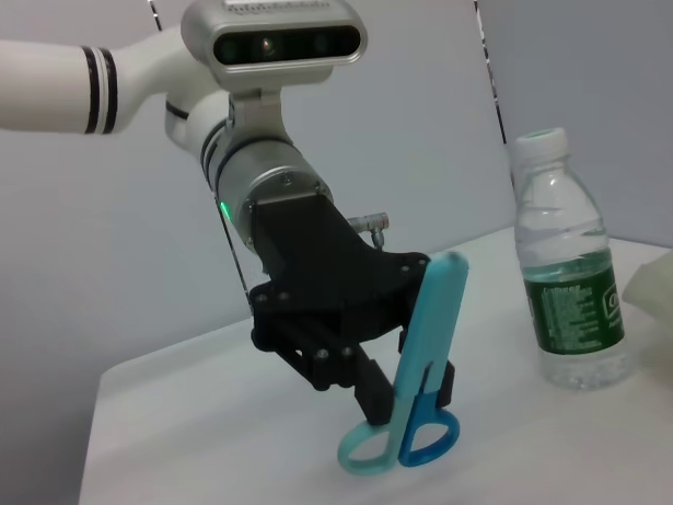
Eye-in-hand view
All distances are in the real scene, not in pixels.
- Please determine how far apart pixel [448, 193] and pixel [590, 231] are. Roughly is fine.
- Looks like 482 millimetres.
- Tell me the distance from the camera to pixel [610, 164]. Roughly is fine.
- About 730 millimetres.
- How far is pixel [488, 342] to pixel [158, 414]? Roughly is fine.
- That's roughly 312 millimetres.
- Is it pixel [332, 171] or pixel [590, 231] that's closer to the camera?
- Pixel [590, 231] is nearer.
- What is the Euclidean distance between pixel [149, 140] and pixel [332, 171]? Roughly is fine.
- approx 229 millimetres
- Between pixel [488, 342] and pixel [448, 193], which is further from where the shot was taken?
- I think pixel [448, 193].
